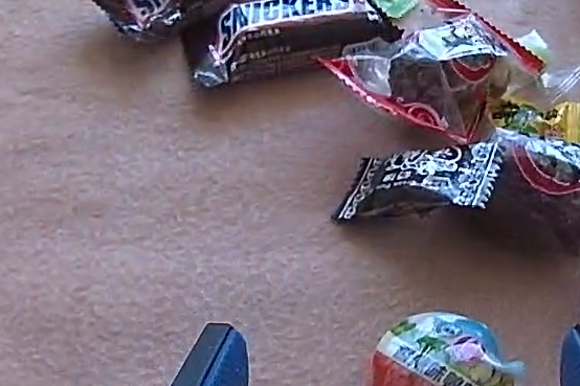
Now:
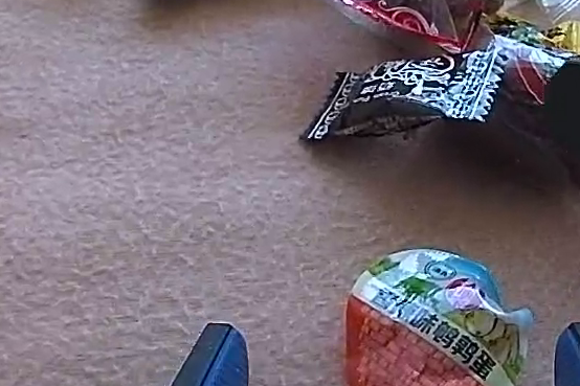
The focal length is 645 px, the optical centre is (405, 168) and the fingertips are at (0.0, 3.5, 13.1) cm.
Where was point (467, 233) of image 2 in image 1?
[473, 298]
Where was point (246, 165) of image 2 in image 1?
[288, 242]
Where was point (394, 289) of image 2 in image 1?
[411, 345]
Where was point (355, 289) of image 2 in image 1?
[380, 346]
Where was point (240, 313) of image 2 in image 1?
[286, 365]
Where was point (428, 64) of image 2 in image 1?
[439, 154]
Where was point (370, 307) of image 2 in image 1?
[391, 360]
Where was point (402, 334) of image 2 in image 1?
[418, 382]
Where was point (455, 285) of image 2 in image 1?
[462, 341]
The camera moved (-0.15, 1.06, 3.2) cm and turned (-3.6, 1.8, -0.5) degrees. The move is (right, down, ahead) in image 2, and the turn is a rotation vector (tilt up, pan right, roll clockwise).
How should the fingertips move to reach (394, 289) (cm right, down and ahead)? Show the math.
Same point in image 1: (411, 345)
Lens distortion: too large to triangulate
Estimated depth: about 13.5 cm
Right of the camera = (x - centre x) * depth / focal length = (394 - 405) * 13.5 / 645 = -0.2 cm
Down from the camera = (y - centre y) * depth / focal length = (289 - 168) * 13.5 / 645 = 2.5 cm
Offset = (right, down, depth) - fingertips = (-0.2, 2.5, 13.5) - (0.0, 3.5, 13.1) = (-0.2, -1.0, 0.4) cm
Would the fingertips close on that exact spot? maybe
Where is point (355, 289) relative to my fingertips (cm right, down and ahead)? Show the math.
Same point in image 1: (380, 346)
Lens distortion: too large to triangulate
Estimated depth: about 13.5 cm
Right of the camera = (x - centre x) * depth / focal length = (355 - 405) * 13.5 / 645 = -1.0 cm
Down from the camera = (y - centre y) * depth / focal length = (289 - 168) * 13.5 / 645 = 2.5 cm
Offset = (right, down, depth) - fingertips = (-1.0, 2.5, 13.5) - (0.0, 3.5, 13.1) = (-1.0, -1.0, 0.4) cm
Would the fingertips close on that exact spot? maybe
